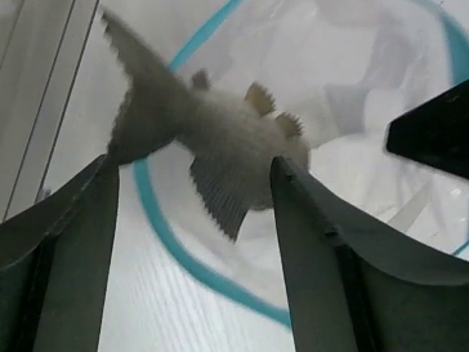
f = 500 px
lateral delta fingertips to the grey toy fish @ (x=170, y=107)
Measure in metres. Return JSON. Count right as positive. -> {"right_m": -0.012}
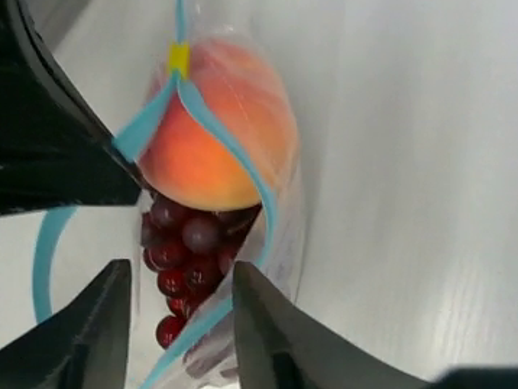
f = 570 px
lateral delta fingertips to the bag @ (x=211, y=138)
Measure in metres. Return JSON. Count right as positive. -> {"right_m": 0.013}
